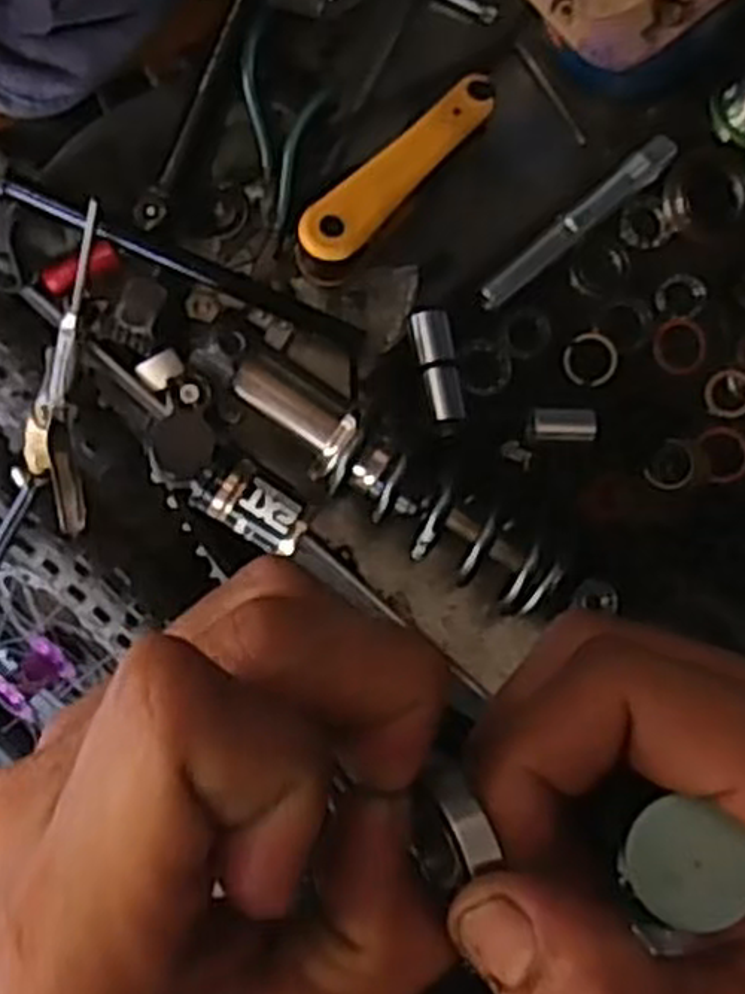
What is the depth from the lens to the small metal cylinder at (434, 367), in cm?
52.8
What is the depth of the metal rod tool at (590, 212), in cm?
55.3
